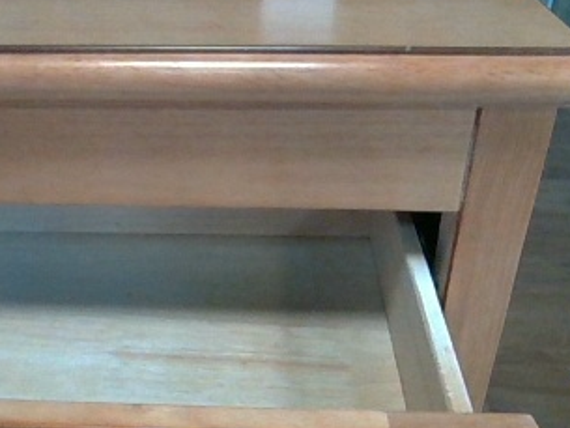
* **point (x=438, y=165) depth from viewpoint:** 388 millimetres
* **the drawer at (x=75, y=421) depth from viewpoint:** 277 millimetres
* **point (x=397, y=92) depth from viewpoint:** 355 millimetres
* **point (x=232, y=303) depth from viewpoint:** 499 millimetres
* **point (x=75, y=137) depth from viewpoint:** 372 millimetres
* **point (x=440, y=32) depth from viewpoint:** 373 millimetres
